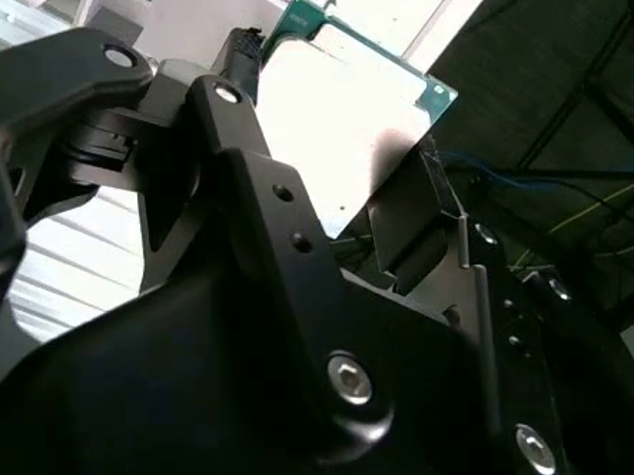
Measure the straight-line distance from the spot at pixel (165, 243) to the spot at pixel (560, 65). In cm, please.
Estimated: 130.0 centimeters.
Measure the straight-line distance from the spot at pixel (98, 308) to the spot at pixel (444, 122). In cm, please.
Estimated: 99.6 centimeters.
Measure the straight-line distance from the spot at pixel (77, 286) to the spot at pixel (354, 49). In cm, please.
Estimated: 41.8 centimeters.
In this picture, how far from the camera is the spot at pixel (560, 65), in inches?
Its depth is about 48.2 inches.
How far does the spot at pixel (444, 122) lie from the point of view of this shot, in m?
1.304 meters or so.
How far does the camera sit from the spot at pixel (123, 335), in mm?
Close to 67 millimeters.
